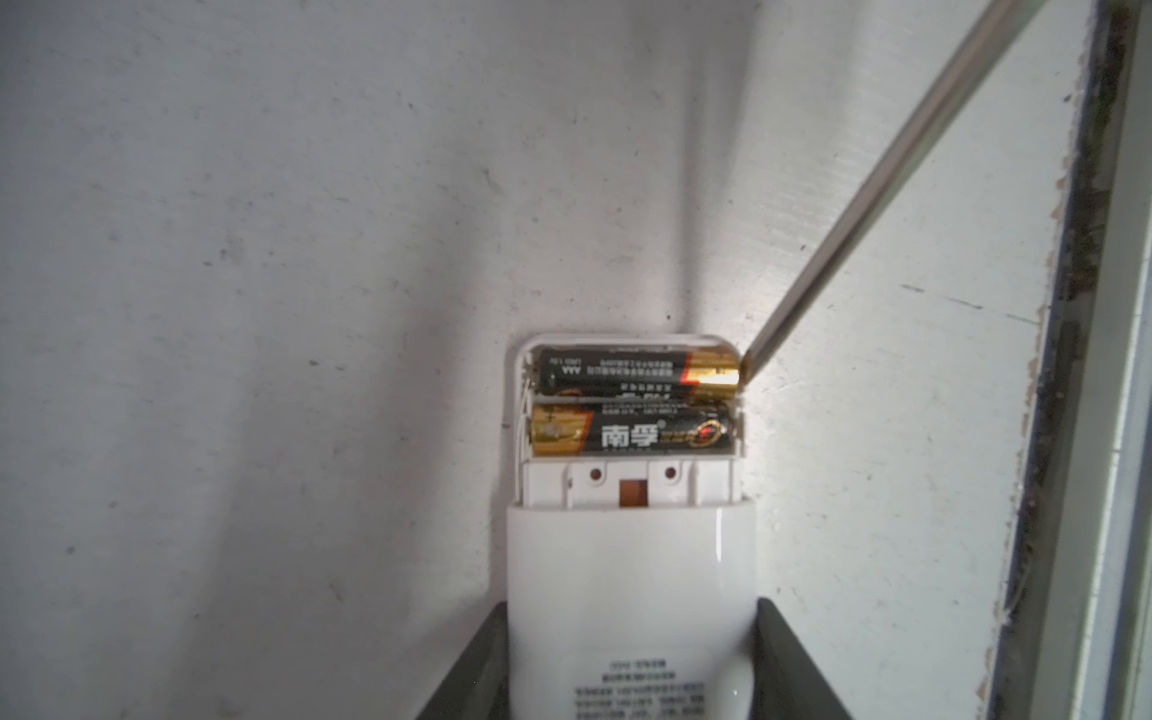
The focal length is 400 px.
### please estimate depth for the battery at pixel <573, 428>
3.3 inches, roughly.

